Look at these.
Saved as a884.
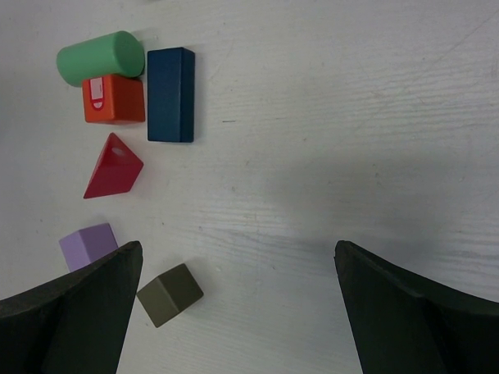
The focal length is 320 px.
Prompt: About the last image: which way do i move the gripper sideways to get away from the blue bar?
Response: right

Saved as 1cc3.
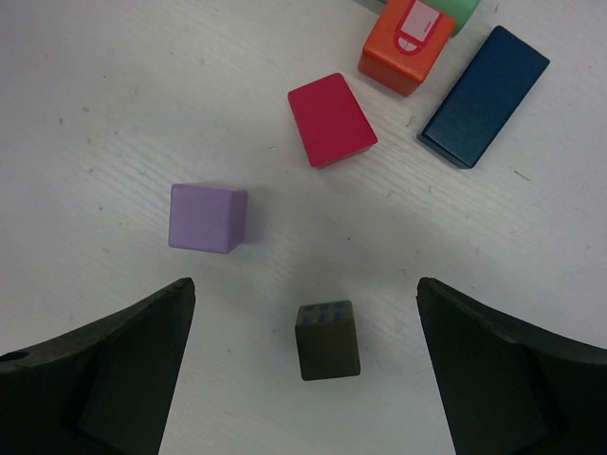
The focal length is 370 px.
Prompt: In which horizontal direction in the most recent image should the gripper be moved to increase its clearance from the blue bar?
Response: left

